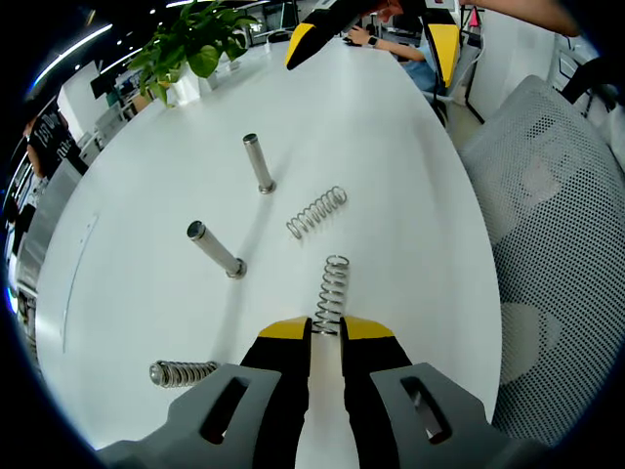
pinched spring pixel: (334, 282)
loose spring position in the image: (318, 211)
